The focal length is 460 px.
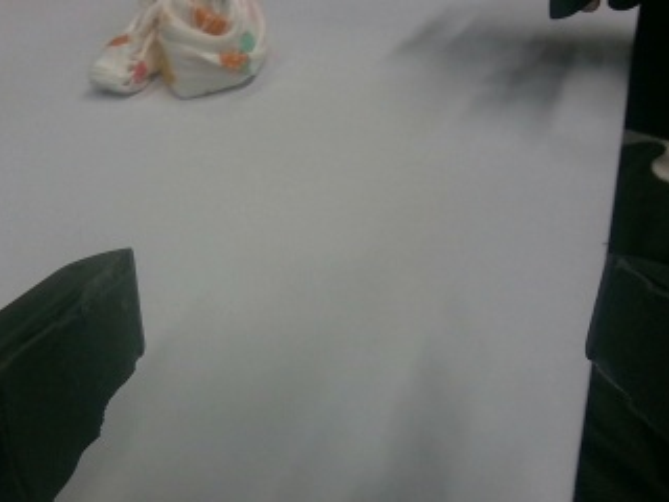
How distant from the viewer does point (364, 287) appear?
0.632ft

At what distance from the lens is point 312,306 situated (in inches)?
7.22

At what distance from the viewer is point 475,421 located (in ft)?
0.516

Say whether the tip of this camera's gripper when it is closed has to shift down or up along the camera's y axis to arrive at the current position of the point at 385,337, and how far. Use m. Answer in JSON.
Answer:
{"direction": "down", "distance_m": 0.026}

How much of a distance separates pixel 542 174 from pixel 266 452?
210 millimetres

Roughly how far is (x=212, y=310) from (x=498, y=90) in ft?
0.841

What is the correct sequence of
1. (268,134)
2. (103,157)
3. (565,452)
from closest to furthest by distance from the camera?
(565,452)
(103,157)
(268,134)

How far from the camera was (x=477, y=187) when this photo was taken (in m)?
0.245

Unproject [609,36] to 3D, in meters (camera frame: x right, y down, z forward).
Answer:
(0.244, -0.190, 0.407)

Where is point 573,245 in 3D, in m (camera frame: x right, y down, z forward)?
(0.115, -0.003, 0.221)

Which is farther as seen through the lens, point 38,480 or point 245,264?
point 245,264

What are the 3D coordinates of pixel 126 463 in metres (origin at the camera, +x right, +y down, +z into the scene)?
(-0.064, 0.066, 0.138)

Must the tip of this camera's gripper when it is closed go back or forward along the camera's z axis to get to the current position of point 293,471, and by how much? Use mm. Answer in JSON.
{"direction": "forward", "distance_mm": 27}

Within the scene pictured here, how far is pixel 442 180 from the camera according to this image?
9.70 inches

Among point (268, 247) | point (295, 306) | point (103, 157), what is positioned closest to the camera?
point (295, 306)

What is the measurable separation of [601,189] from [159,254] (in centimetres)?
23.4

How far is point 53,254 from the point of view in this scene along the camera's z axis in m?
0.189

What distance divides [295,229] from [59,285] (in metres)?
0.145

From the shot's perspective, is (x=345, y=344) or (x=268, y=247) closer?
(x=345, y=344)

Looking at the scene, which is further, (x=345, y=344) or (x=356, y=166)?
(x=356, y=166)

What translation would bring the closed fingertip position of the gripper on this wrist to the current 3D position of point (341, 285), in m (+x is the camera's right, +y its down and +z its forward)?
(-0.003, 0.007, 0.078)

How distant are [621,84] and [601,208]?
6.38 inches

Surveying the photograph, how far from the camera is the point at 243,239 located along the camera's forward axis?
8.05 inches

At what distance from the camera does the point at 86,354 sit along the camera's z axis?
0.226 ft

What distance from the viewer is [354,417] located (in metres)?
0.154

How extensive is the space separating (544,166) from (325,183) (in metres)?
0.130

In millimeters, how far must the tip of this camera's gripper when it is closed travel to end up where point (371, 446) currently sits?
66
